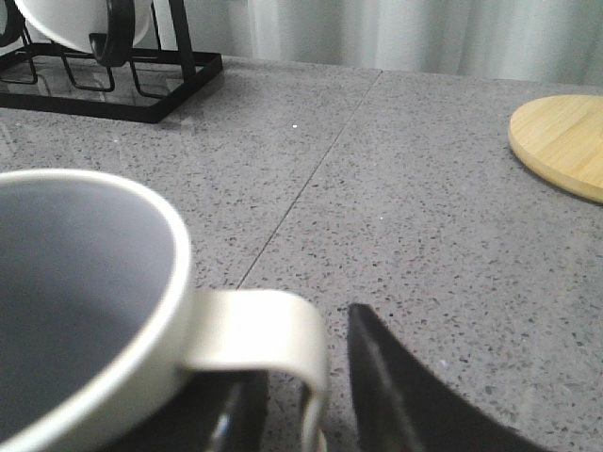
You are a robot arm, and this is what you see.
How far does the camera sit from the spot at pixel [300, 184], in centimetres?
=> 28.2 cm
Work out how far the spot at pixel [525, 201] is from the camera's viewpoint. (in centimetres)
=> 26.4 cm
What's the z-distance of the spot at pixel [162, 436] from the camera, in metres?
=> 0.066 m
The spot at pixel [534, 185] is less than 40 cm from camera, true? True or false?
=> true
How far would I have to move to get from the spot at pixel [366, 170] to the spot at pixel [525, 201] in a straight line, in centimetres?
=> 9.2 cm
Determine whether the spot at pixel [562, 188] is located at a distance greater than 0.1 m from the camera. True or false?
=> true
